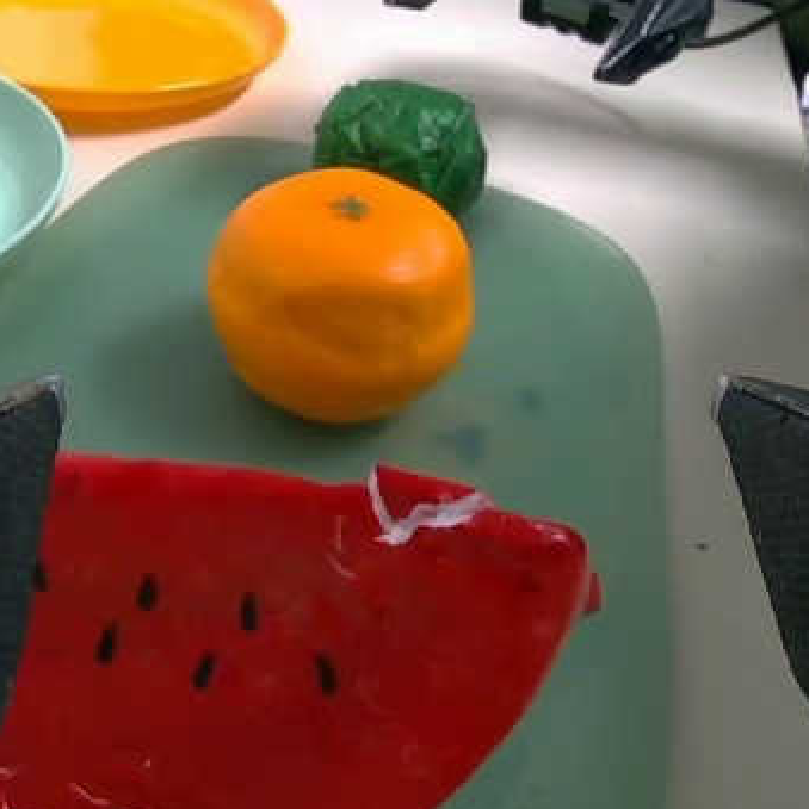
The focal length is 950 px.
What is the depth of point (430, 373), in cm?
24.7
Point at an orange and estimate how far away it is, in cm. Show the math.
Position in the image: (337, 270)
Endpoints: (210, 310), (470, 281)
Size in the image = √((470 − 210)² + (310 − 281)²) = 262 px
True size ≈ 6.9 cm
Depth = focal length × true size / size in the image = 950 × 6.9 / 262 = 25.0 cm
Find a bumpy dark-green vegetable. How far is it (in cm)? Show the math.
Position in the image: (411, 132)
Endpoints: (325, 108), (485, 165)
Size in the image = √((485 − 325)² + (165 − 108)²) = 170 px
True size ≈ 6.0 cm
Depth = focal length × true size / size in the image = 950 × 6.0 / 170 = 33.5 cm
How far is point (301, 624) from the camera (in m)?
0.138
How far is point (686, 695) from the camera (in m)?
0.209
